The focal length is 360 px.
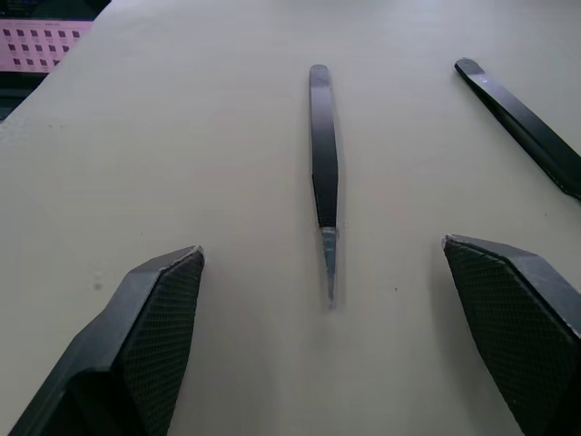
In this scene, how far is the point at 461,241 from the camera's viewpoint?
0.089 m

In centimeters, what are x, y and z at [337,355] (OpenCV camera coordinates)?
(1.2, 3.5, 9.0)

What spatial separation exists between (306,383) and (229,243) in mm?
47

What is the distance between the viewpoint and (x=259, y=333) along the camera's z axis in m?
0.094

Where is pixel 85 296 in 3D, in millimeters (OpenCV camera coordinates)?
(-55, 21, 95)

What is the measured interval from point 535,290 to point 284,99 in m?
0.127

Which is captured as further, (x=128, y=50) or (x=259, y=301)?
(x=128, y=50)

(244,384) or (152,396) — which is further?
(244,384)

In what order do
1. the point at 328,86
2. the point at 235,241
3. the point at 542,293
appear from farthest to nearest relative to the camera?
the point at 328,86 > the point at 235,241 > the point at 542,293

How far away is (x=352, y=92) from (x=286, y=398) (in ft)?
0.434

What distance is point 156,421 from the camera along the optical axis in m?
0.067

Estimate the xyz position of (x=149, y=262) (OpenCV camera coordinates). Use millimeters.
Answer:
(-32, 10, 81)

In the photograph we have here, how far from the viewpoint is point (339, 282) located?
0.104 metres

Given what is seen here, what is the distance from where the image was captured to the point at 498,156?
0.450 ft

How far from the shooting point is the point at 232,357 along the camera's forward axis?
0.090 m

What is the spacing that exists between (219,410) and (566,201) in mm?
130

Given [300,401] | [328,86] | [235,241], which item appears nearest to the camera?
[300,401]

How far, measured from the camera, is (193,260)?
8.9 cm

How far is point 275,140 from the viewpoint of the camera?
143 millimetres

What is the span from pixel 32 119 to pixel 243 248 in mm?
113

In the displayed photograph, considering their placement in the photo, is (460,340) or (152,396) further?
(460,340)

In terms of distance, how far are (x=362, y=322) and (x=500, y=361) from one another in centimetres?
3.3

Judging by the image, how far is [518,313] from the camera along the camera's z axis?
2.64 inches
